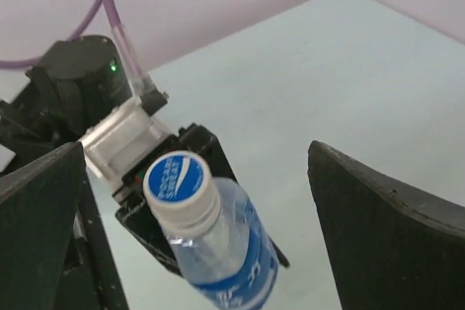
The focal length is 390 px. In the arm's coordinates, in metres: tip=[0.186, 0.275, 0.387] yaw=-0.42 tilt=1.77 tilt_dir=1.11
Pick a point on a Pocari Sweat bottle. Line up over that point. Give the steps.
Pocari Sweat bottle: pixel (205, 214)
Going straight down, the gripper lands at: (207, 189)
Gap right in the image ≈ -0.003 m
Gap up in the image ≈ -0.006 m
Image right, in the arm's axes = (cos(yaw), sin(yaw)) = (cos(-0.42), sin(-0.42)) = (0.913, -0.408)
Image up, in the arm's axes = (-sin(yaw), cos(yaw)) = (0.408, 0.913)
Move = gap right × image right + gap up × image up = -0.003 × (0.913, -0.408) + (-0.006) × (0.408, 0.913) = (-0.005, -0.004) m
Goal = tip + move = (0.186, 0.275) + (-0.005, -0.004) = (0.181, 0.271) m
Distance to move = √((-0.005)² + (-0.004)²) = 0.006 m
Already lined up (within 0.02 m)? 0.006 < 0.02, so yes
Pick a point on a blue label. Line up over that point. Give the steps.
Blue label: pixel (175, 180)
Going straight down, the gripper lands at: (207, 189)
Gap right in the image ≈ -0.013 m
Gap up in the image ≈ 0.002 m
Image right, in the arm's axes = (cos(yaw), sin(yaw)) = (cos(-0.42), sin(-0.42)) = (0.913, -0.408)
Image up, in the arm's axes = (-sin(yaw), cos(yaw)) = (0.408, 0.913)
Move = gap right × image right + gap up × image up = -0.013 × (0.913, -0.408) + 0.002 × (0.408, 0.913) = (-0.011, 0.007) m
Goal = tip + move = (0.186, 0.275) + (-0.011, 0.007) = (0.175, 0.282) m
Distance to move = √((-0.011)² + 0.007²) = 0.013 m
Already lined up (within 0.02 m)? 0.013 < 0.02, so yes
